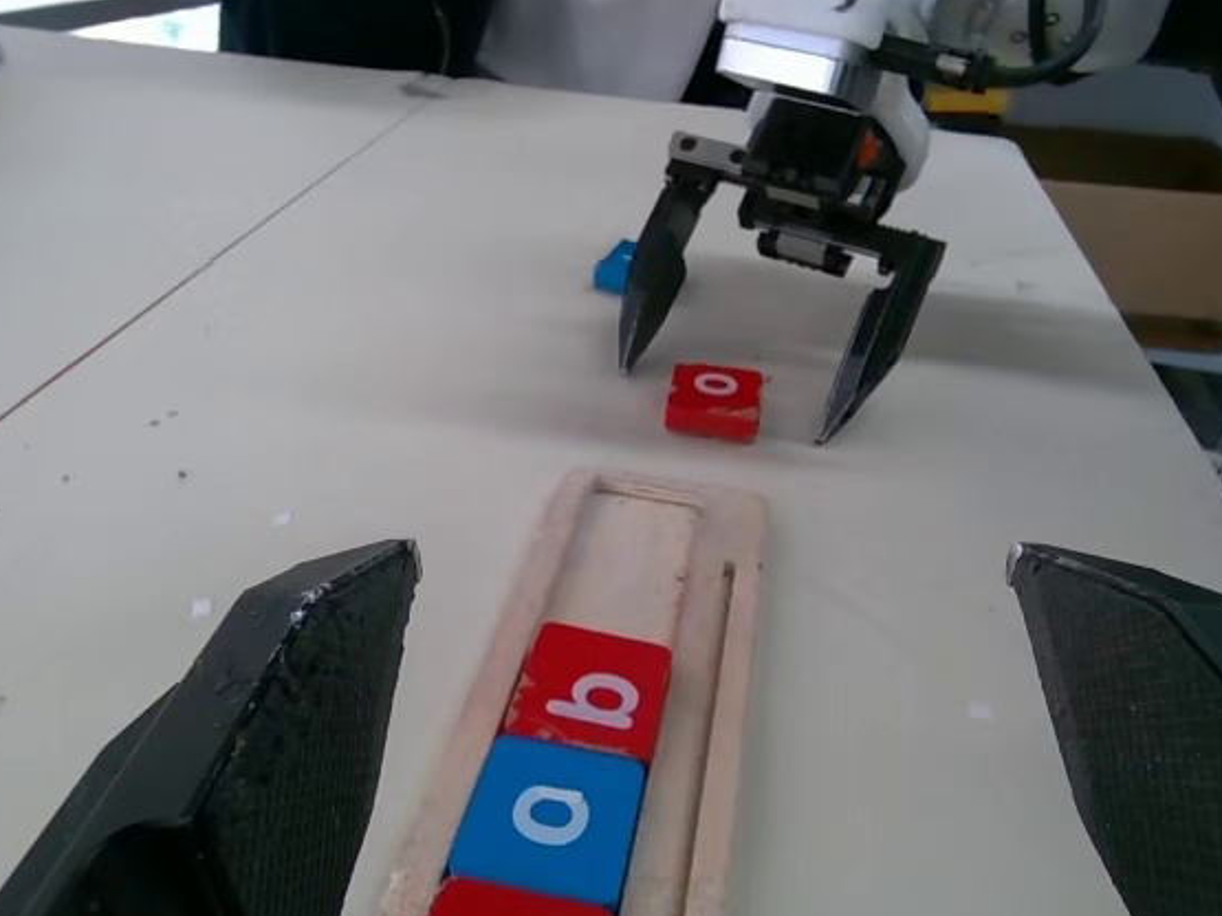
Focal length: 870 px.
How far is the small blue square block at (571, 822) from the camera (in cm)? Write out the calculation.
Physical size ≈ 3.1 cm
Opposite edges: (471, 801), (632, 836)
Apparent size = sqrt((632 - 471)^2 + (836 - 801)^2) = 165 px
Distance = focal length * physical size / apparent size = 870 * 3.1 / 165 = 16.3 cm
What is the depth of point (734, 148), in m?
0.29
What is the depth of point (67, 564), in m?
0.21
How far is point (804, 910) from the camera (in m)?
0.16
